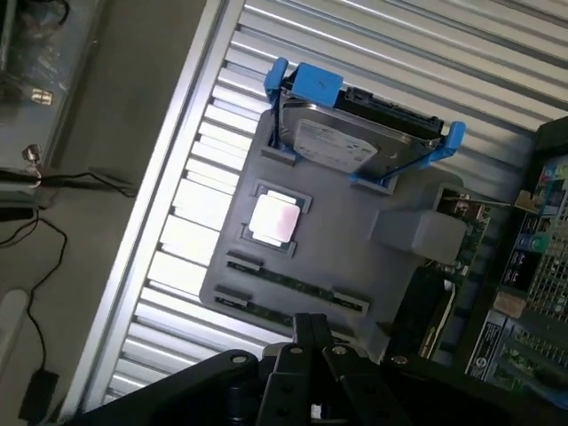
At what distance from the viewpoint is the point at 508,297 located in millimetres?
323

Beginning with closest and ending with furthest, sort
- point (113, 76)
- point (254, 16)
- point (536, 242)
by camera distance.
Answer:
point (536, 242)
point (254, 16)
point (113, 76)

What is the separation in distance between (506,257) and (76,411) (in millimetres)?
466

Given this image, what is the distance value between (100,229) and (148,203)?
99.1 centimetres

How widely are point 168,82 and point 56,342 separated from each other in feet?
3.23

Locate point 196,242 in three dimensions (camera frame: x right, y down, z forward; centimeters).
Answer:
(-8.9, 2.6, 35.8)

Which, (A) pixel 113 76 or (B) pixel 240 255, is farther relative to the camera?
(A) pixel 113 76

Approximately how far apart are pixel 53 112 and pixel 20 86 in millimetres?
124

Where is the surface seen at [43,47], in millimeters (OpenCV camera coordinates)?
(-739, -524, 1066)

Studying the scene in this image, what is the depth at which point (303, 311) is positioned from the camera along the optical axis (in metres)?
0.35

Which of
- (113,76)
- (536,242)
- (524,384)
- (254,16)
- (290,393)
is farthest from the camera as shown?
(113,76)

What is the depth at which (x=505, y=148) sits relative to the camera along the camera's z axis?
14.12 inches

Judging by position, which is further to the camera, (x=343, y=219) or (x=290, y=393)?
(x=343, y=219)

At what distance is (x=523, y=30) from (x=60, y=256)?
1.39m

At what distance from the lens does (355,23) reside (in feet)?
1.19

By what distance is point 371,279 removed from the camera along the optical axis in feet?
1.15

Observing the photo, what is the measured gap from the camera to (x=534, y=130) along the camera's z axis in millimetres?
358

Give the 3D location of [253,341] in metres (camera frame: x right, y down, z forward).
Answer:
(-0.031, 0.128, 0.360)

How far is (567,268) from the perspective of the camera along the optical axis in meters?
0.28

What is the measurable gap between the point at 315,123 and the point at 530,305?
243 mm

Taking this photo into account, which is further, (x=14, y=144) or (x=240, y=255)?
(x=14, y=144)

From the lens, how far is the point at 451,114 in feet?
1.18

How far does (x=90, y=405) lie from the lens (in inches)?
14.20
